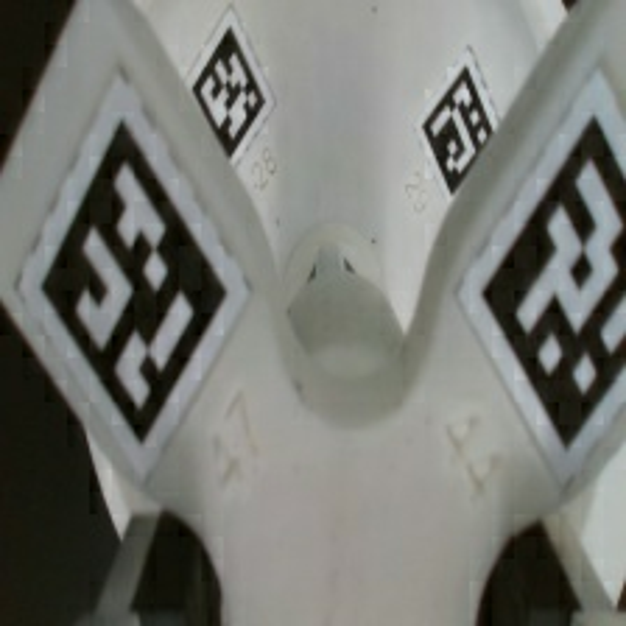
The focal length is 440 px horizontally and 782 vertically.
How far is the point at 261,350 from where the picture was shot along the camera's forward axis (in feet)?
0.211

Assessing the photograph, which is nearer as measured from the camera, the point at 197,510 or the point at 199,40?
the point at 197,510

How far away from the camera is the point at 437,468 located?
68mm

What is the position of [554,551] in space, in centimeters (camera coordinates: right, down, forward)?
(3.7, 2.1, 6.9)

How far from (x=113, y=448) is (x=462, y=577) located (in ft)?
0.184

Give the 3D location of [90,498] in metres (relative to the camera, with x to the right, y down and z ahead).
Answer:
(-0.103, 0.049, 0.202)

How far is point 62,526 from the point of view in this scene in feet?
0.670

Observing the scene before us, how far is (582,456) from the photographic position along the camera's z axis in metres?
0.066

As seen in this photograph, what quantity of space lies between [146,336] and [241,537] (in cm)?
2.3

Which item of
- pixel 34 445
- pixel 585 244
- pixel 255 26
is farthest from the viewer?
pixel 34 445

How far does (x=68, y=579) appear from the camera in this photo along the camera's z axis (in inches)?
8.19

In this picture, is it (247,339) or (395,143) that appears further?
(395,143)

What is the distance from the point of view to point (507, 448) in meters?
0.066

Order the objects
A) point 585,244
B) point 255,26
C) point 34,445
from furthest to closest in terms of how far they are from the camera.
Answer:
point 34,445
point 255,26
point 585,244

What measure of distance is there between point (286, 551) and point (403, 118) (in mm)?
126

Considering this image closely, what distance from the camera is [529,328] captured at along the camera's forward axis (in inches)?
2.45

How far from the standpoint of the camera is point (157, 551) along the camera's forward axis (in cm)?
7.0

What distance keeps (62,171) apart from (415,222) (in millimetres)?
141

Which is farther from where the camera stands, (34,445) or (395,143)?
(34,445)

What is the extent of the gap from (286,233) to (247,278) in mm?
118

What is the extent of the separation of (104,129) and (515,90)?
0.156 meters

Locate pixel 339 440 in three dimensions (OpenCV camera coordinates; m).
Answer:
(0.003, 0.011, 0.067)

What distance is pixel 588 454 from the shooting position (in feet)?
0.217
